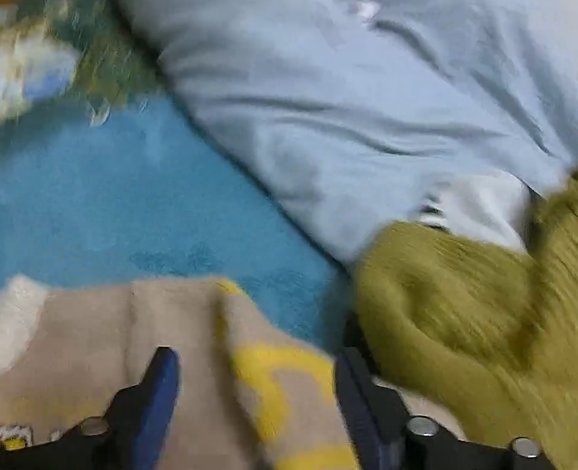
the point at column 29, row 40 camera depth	42 centimetres.
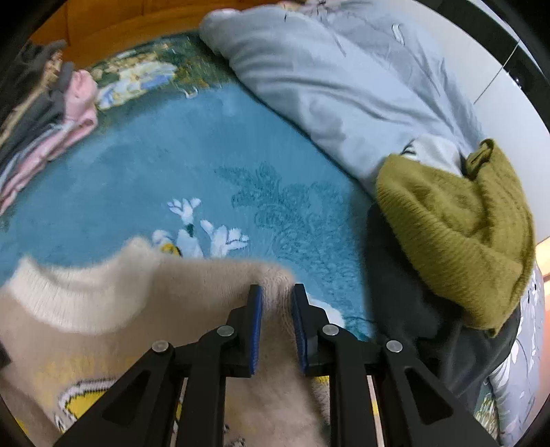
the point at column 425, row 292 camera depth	16 centimetres.
